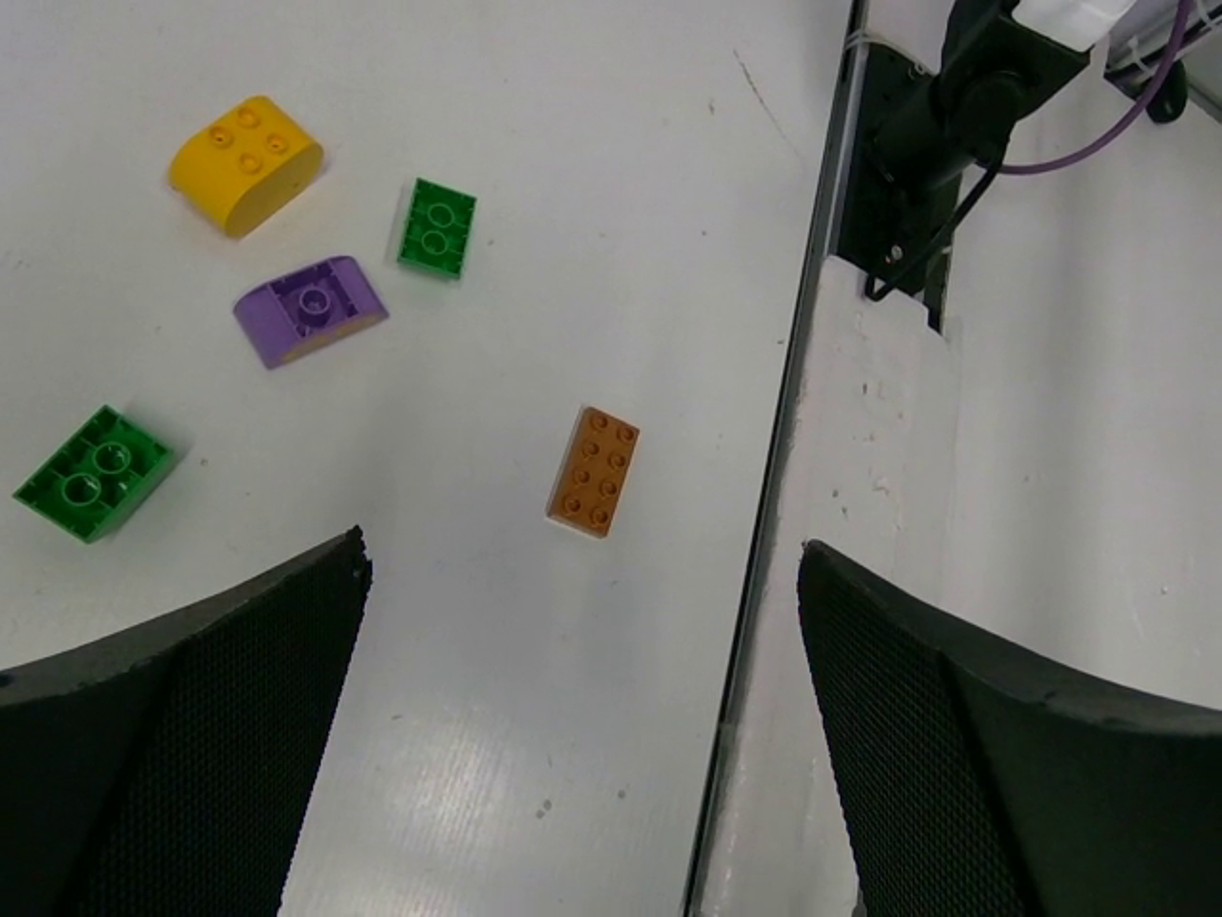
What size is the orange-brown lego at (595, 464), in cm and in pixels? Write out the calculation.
Physical size ≈ 6.3 cm
Opposite edges: (575, 527), (612, 416)
Size in pixels = sqrt((612 - 575)^2 + (527 - 416)^2) = 117 px
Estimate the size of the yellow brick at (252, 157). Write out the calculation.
Physical size ≈ 5.8 cm
Opposite edges: (201, 209), (290, 120)
Size in pixels = sqrt((290 - 201)^2 + (209 - 120)^2) = 126 px
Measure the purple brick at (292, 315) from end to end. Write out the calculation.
Physical size ≈ 5.9 cm
Opposite edges: (248, 335), (367, 282)
Size in pixels = sqrt((367 - 248)^2 + (335 - 282)^2) = 130 px
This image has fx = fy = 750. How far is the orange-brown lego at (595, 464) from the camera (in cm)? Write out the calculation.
Distance from the camera = focal length * physical size / size in pixels = 750 * 6.3 / 117 = 40.4 cm
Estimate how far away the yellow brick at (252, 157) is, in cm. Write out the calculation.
Distance from the camera = focal length * physical size / size in pixels = 750 * 5.8 / 126 = 34.5 cm
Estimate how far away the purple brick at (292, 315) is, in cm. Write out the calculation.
Distance from the camera = focal length * physical size / size in pixels = 750 * 5.9 / 130 = 34.0 cm
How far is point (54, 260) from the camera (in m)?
0.320
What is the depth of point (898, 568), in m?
0.474
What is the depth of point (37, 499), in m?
0.284
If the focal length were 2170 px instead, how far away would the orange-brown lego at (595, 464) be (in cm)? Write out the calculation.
Distance from the camera = focal length * physical size / size in pixels = 2170 * 6.3 / 117 = 116.8 cm
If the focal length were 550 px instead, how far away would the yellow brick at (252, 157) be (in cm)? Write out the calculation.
Distance from the camera = focal length * physical size / size in pixels = 550 * 5.8 / 126 = 25.3 cm
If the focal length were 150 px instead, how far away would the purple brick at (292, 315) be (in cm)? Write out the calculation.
Distance from the camera = focal length * physical size / size in pixels = 150 * 5.9 / 130 = 6.8 cm
